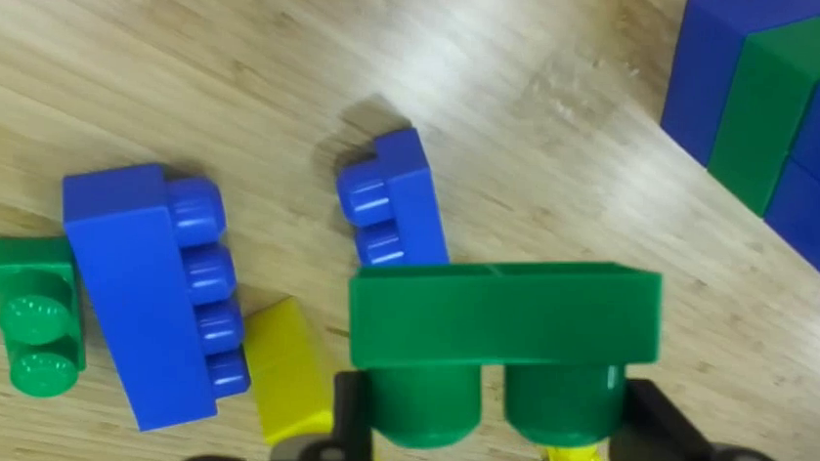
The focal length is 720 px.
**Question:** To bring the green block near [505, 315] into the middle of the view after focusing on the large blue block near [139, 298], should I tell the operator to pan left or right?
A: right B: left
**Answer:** A: right

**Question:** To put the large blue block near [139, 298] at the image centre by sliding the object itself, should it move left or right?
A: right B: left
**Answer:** A: right

